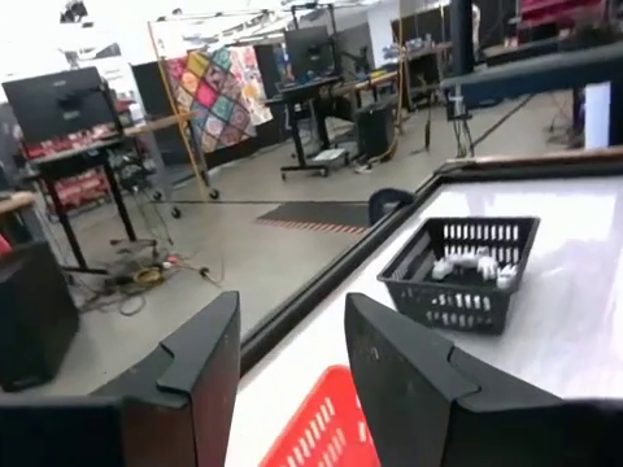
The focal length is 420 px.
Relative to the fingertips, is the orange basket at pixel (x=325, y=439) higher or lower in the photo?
lower
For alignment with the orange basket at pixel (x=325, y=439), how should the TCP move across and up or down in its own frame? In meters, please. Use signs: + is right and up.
[0.033, -0.151]
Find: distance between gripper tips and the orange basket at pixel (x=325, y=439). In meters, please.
0.188
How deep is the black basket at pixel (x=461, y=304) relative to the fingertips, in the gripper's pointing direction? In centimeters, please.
21.1
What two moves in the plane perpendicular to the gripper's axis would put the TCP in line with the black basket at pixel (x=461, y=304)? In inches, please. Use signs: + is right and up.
[6.3, -4.5]
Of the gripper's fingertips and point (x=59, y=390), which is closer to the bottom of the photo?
point (x=59, y=390)
